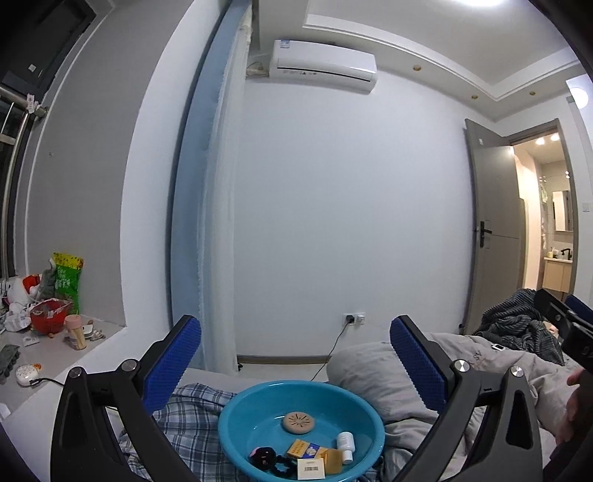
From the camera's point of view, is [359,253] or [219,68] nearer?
[219,68]

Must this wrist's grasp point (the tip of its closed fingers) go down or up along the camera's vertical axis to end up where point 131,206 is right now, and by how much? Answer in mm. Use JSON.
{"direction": "up", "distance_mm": 170}

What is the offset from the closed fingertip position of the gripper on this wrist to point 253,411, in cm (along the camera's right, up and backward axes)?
(-10.3, -35.9, -31.8)

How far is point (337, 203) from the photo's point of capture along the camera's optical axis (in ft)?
4.860

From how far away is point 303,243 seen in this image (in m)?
1.478

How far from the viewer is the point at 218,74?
0.783 metres

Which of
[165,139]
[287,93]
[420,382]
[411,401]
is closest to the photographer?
[420,382]

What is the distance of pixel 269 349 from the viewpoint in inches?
59.23

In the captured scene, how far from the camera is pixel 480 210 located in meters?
1.493

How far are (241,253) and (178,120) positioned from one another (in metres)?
0.901

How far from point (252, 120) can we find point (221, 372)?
1.545 m

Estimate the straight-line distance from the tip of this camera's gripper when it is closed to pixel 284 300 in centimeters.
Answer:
139.5

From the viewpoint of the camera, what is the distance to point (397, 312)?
1576 mm

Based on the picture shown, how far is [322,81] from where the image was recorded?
138.6 centimetres

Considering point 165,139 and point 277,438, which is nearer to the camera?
point 277,438

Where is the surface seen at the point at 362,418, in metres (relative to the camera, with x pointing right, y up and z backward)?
(0.156, -0.392, -0.411)

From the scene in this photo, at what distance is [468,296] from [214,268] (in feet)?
6.917

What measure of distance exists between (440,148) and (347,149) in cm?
90.2

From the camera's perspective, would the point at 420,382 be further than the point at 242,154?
No

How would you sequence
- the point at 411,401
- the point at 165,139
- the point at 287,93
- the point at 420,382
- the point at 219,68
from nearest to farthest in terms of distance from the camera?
the point at 420,382
the point at 411,401
the point at 165,139
the point at 219,68
the point at 287,93

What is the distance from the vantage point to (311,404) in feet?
1.670

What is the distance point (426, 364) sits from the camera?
2.88 inches

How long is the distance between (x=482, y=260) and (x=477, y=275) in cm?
14.4

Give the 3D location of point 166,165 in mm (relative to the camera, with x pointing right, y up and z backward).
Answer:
(-521, 339, -765)

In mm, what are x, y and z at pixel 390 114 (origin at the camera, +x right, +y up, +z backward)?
(754, 1087, -1476)

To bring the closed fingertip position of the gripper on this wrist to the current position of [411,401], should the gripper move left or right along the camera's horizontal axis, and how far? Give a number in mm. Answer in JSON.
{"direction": "right", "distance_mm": 268}

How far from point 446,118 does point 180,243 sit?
7.689ft
